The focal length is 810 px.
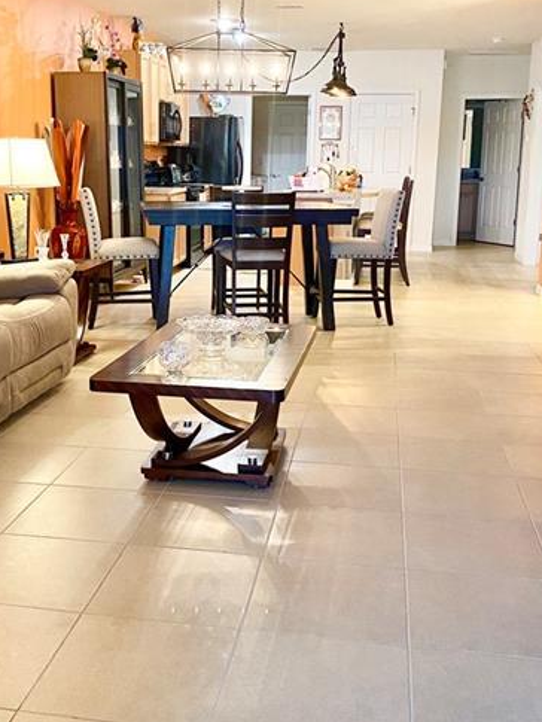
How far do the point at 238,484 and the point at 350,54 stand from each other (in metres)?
8.31

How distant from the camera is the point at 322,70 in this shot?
10173mm

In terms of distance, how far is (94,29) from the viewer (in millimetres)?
7021

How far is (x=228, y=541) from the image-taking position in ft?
8.72

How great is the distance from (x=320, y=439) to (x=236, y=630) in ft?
5.02

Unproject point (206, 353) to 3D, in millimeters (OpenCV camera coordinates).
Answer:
(-259, -30, 3195)

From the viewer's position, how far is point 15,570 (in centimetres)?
243

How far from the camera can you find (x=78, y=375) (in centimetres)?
457

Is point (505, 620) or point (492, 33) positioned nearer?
point (505, 620)

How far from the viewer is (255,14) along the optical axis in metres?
7.48

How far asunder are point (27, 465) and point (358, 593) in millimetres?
1546

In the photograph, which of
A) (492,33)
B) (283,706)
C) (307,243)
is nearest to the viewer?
(283,706)

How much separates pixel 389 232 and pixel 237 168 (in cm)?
486

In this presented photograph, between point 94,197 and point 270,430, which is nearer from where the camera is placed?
point 270,430

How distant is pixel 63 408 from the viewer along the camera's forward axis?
400 cm

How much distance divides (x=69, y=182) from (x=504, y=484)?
14.5ft

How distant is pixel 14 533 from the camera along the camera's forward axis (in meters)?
2.67

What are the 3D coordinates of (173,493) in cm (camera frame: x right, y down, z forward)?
(-37, 50, 301)

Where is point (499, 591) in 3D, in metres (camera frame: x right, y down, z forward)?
(0.66, 0.67, 2.40)

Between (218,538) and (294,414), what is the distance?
1.36 m

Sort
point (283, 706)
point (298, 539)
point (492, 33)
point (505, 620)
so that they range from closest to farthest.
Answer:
point (283, 706)
point (505, 620)
point (298, 539)
point (492, 33)

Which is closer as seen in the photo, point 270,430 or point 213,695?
point 213,695

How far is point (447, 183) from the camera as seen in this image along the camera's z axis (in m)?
10.9
